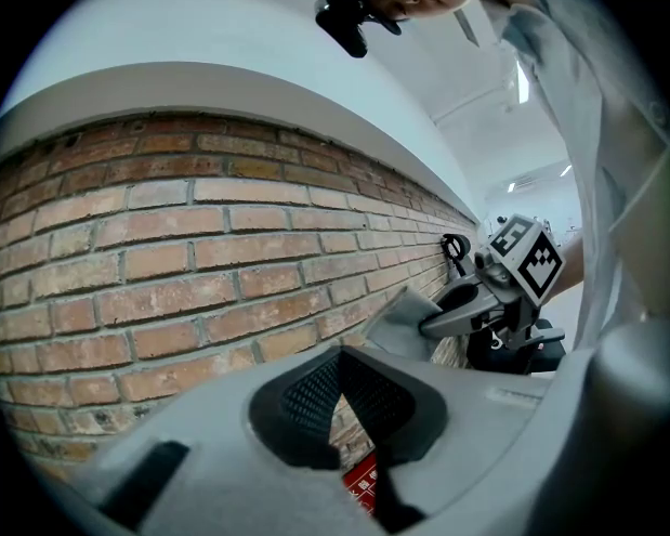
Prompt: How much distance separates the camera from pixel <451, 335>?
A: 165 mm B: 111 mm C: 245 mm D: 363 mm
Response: A

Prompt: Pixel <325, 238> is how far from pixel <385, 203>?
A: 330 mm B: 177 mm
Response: A

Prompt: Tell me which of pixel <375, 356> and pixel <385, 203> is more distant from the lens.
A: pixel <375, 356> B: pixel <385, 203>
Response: B

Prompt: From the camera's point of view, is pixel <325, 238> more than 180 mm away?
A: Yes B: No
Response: A

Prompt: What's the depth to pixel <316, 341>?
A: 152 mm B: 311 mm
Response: B

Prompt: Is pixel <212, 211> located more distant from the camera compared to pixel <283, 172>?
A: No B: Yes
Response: A

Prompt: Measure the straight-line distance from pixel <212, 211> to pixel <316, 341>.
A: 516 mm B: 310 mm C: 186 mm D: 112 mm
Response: B

